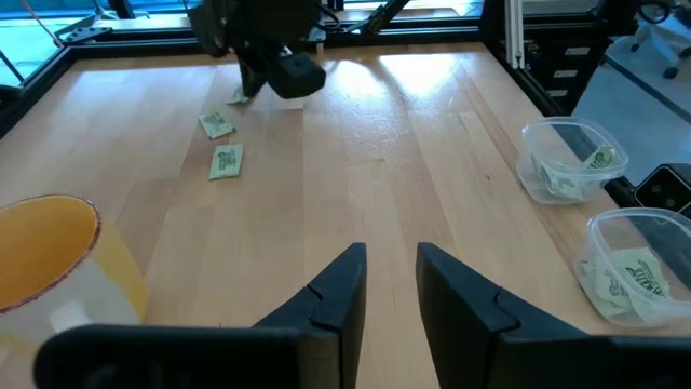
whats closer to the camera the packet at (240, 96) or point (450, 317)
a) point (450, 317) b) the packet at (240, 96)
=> a) point (450, 317)
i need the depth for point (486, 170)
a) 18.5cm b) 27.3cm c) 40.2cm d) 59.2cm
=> c) 40.2cm
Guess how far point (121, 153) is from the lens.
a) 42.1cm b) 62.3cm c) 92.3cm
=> a) 42.1cm
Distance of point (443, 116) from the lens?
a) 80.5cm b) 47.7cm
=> b) 47.7cm
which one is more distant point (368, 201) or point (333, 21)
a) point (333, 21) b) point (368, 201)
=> a) point (333, 21)
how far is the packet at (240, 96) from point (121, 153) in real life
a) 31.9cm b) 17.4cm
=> b) 17.4cm
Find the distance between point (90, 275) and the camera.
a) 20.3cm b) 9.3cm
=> a) 20.3cm
